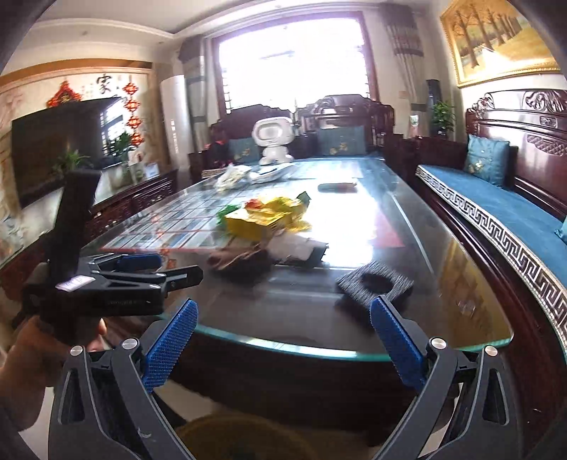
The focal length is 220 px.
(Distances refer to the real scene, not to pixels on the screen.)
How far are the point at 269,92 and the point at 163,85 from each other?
141.4cm

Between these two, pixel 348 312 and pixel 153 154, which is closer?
pixel 348 312

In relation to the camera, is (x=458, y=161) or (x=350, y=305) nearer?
(x=350, y=305)

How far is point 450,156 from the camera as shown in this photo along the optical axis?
1246 millimetres

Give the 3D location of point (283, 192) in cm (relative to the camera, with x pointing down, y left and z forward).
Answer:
(-13.9, -0.5, 65.8)

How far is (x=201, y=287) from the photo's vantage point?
0.279 meters

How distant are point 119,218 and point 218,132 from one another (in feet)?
5.537

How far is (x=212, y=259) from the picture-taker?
0.318 metres

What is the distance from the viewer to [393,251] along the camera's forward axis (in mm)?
301

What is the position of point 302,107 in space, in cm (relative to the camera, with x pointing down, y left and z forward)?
(-147.9, -22.7, 214.9)

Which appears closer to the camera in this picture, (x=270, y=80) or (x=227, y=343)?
(x=227, y=343)

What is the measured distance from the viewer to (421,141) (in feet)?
4.304

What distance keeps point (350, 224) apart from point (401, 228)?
0.100m

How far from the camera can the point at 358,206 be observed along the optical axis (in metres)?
0.484

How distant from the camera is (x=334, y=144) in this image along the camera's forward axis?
2.051m

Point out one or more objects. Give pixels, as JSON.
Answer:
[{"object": "yellow bin", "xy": [248, 437]}, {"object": "glass-topped table", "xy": [407, 254]}]

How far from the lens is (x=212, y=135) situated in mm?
2473

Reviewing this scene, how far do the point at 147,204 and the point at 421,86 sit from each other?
296.7 cm
